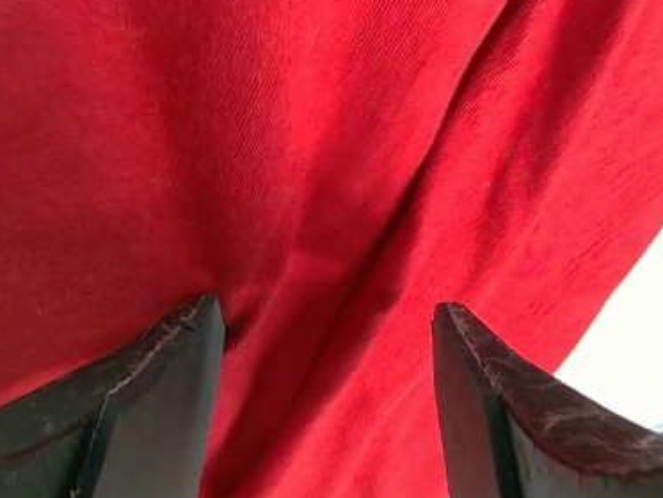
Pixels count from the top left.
What's the distance between pixel (313, 353) and pixel (63, 4) (m)? Use a full sentence.
Answer: Measured point to point, pixel (313, 353) and pixel (63, 4) are 0.102 meters apart.
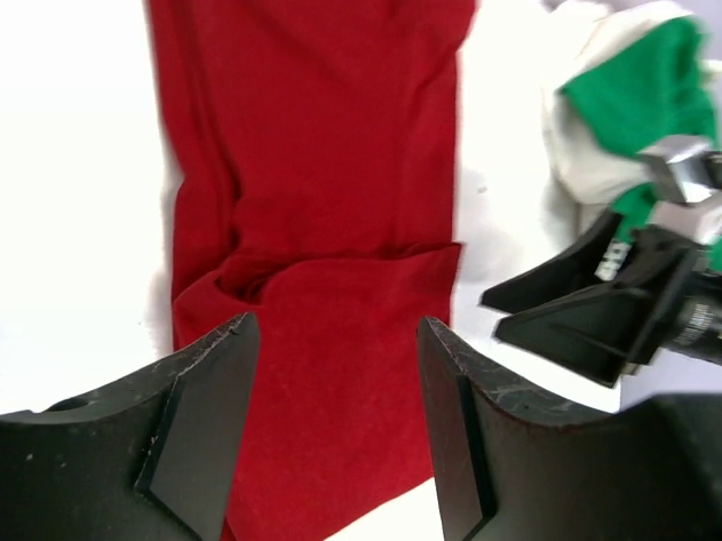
What's the distance between pixel (389, 205) and pixel (325, 281) (m)? Use a full sentence.
Answer: Measured point to point, pixel (389, 205) and pixel (325, 281) are 0.086 meters apart.
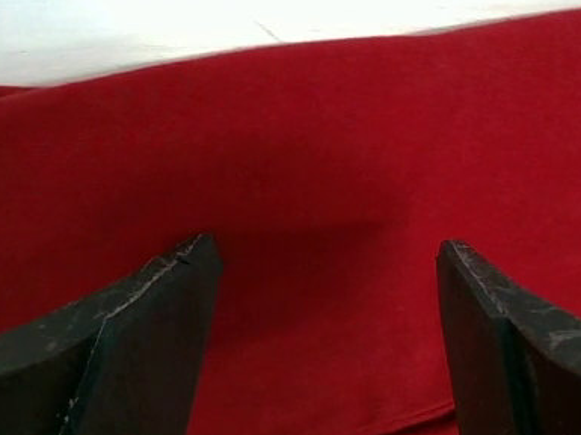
What's the distance between pixel (288, 219) and pixel (196, 172) (m)? Use a full sentence.
Answer: Measured point to point, pixel (288, 219) and pixel (196, 172) are 0.026 meters apart.
